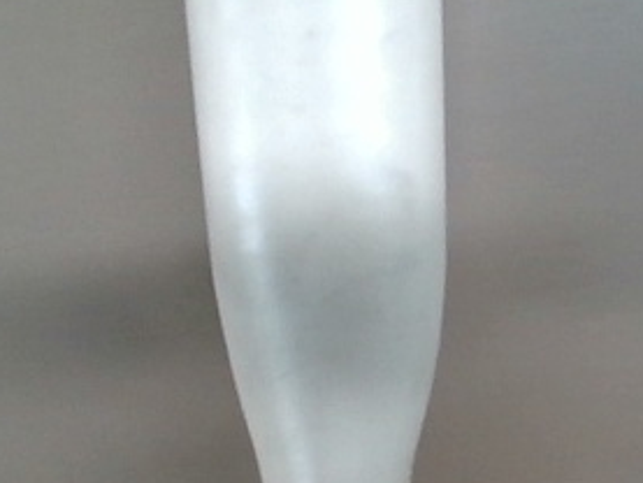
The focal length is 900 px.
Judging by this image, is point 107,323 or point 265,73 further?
point 107,323

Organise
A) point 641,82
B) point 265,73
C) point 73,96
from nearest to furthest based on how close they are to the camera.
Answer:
point 265,73 < point 641,82 < point 73,96

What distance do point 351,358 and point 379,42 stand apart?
0.051 meters

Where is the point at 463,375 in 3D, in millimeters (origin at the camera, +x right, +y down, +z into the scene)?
(39, 37, 245)

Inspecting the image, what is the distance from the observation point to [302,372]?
0.151 metres

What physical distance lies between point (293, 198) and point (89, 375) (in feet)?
0.456

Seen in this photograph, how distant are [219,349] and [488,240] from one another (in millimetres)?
81

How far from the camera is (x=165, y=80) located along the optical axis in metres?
0.248

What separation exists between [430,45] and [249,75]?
1.21 inches

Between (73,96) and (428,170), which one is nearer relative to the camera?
(428,170)

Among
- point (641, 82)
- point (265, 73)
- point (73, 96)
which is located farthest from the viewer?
point (73, 96)

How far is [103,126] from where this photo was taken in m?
0.252

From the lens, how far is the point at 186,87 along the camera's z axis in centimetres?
24.7

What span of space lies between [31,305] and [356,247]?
0.145m

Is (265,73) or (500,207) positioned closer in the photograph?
(265,73)

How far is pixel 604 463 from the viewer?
0.243 metres

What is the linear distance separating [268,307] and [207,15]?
48 millimetres

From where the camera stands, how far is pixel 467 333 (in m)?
0.243

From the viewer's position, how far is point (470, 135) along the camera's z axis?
0.772 ft

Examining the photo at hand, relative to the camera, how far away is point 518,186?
0.772 ft

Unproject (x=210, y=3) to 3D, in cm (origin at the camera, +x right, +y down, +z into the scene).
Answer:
(-1.7, -3.8, 15.1)

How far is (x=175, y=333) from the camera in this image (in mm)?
257

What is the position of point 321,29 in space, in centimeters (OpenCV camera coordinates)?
(0.0, -3.3, 14.5)
